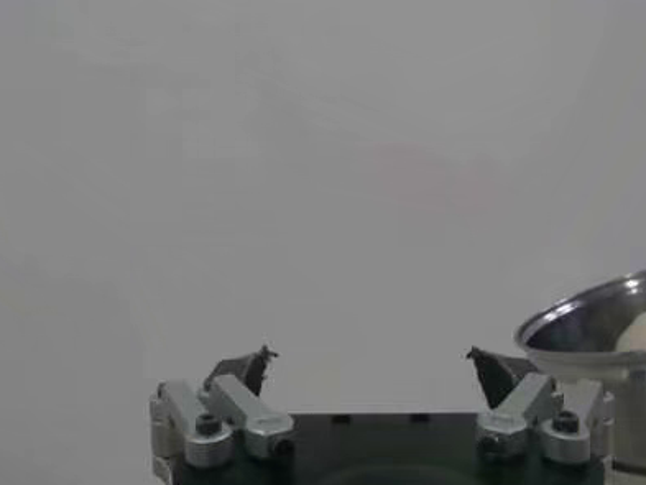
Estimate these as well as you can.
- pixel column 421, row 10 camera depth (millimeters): 661
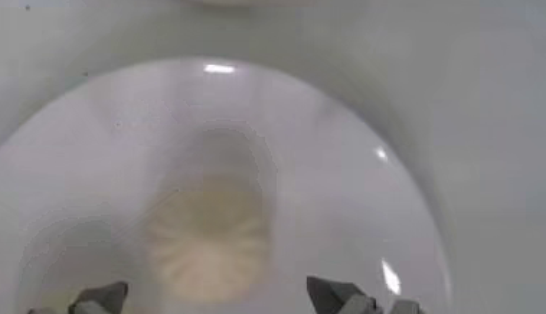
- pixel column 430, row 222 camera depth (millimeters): 331
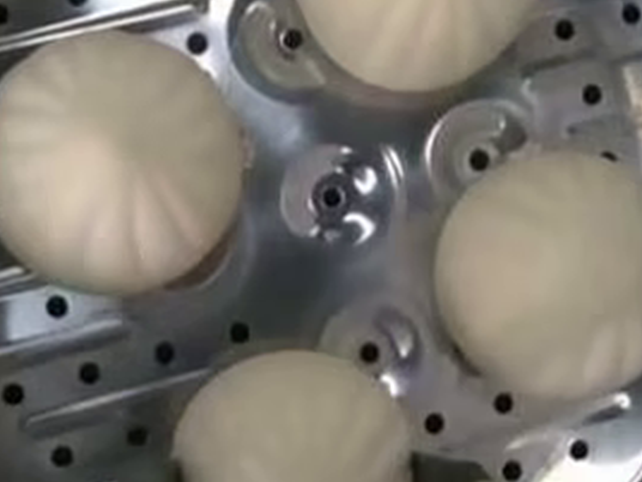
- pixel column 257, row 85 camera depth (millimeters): 252
